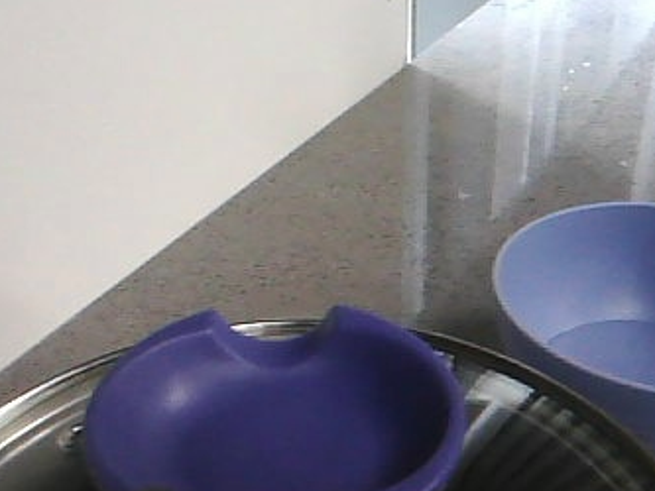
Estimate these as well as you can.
### How far back from the lens is the spot at pixel (534, 69) in cm? Reply in plain English.
I'd estimate 79.4 cm.

### What's the depth to the spot at pixel (162, 30) in cm? Reply in plain English.
It's 51.7 cm away.

### Given the spot at pixel (65, 376) and the spot at pixel (136, 381), return the one farther from the camera. Reply in plain English.
Looks like the spot at pixel (65, 376).

